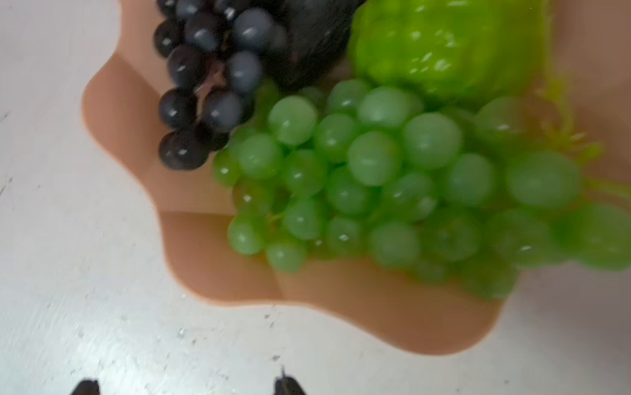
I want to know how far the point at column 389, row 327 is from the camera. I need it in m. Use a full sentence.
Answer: From where the picture was taken, the point at column 389, row 327 is about 0.176 meters away.
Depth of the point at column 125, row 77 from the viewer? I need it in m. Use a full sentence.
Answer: In this image, the depth of the point at column 125, row 77 is roughly 0.202 meters.
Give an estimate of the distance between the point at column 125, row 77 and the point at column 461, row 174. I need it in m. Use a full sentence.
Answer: The Euclidean distance from the point at column 125, row 77 to the point at column 461, row 174 measures 0.162 meters.
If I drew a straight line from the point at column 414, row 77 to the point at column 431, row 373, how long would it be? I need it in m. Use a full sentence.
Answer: The vector from the point at column 414, row 77 to the point at column 431, row 373 has a length of 0.137 meters.
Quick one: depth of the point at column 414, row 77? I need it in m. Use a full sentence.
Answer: The depth of the point at column 414, row 77 is 0.179 meters.
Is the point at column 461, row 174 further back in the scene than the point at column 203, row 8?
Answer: no
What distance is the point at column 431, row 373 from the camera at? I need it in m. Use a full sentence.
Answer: Seen from the camera, the point at column 431, row 373 lies at a depth of 0.233 meters.
